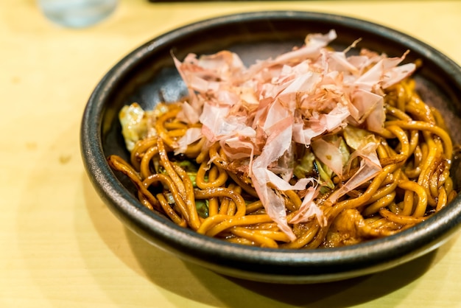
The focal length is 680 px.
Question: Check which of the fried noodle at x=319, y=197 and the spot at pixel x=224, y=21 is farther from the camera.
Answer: the spot at pixel x=224, y=21

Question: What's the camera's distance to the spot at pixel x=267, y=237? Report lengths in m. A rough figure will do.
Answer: 0.32 m

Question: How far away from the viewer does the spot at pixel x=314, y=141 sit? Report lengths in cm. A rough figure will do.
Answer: 35 cm

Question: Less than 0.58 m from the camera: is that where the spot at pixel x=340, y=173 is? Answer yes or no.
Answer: yes

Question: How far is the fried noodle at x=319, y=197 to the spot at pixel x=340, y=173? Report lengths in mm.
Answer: 16 mm

